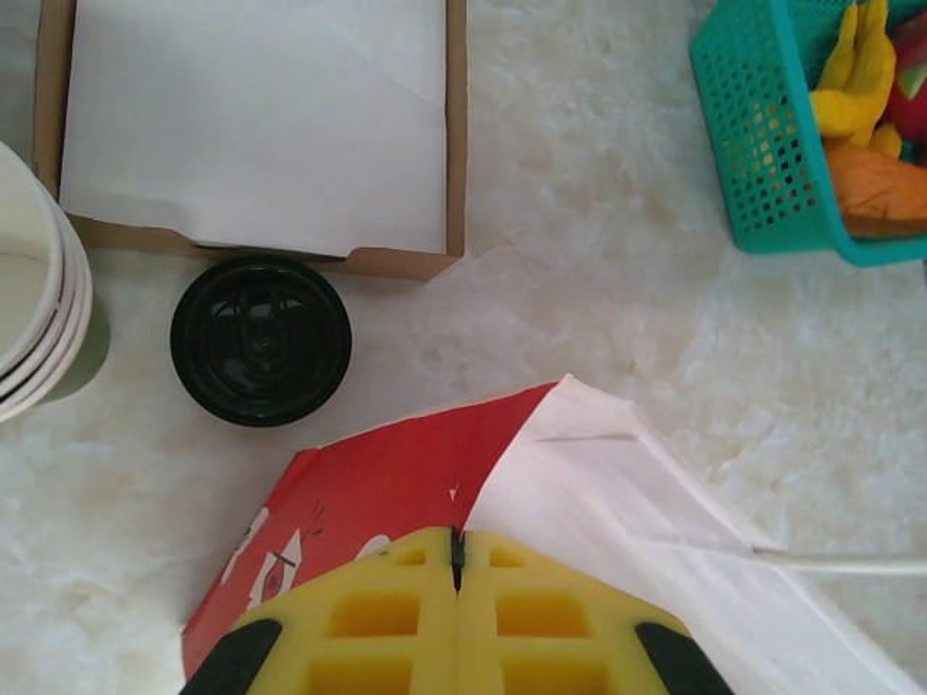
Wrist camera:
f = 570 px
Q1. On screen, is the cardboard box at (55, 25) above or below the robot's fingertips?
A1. The cardboard box at (55, 25) appears above the robot's fingertips in the shot.

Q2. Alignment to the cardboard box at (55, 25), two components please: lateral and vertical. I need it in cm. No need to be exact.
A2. 19 cm to the left and 9 cm up in the end effector's frame.

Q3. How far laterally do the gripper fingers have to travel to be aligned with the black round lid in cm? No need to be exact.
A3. It's 11 cm to the left.

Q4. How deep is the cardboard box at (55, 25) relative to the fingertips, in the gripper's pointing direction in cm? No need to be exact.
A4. 24 cm more.

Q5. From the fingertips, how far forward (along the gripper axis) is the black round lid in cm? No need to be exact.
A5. 21 cm.

